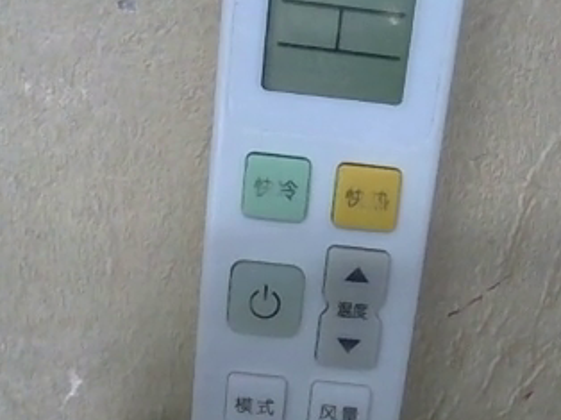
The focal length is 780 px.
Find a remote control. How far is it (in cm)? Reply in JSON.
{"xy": [338, 243], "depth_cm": 12.3}
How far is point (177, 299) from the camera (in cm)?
14.5
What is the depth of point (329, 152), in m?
0.119
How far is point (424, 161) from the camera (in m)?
0.119
